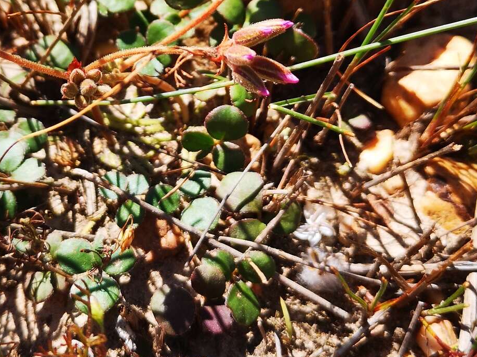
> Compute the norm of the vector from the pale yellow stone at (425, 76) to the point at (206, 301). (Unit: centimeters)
10.2 centimeters
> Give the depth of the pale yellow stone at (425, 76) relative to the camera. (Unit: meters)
0.256 meters
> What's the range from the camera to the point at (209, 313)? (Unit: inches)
9.0 inches
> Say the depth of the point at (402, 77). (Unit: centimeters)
25.9 centimeters
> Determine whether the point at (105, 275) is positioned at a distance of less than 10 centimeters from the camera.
nope
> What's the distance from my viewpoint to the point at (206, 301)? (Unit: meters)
0.231 meters
